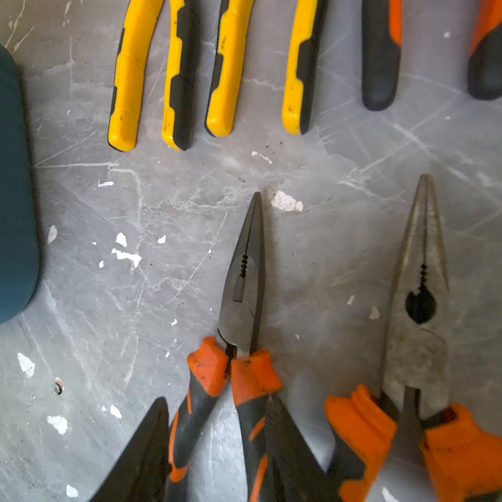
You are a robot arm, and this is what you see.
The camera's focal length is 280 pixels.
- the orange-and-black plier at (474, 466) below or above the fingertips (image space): Below.
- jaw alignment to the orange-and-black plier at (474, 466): 7.6 cm right and 0.1 cm down.
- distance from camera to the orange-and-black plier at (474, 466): 8.2 cm.
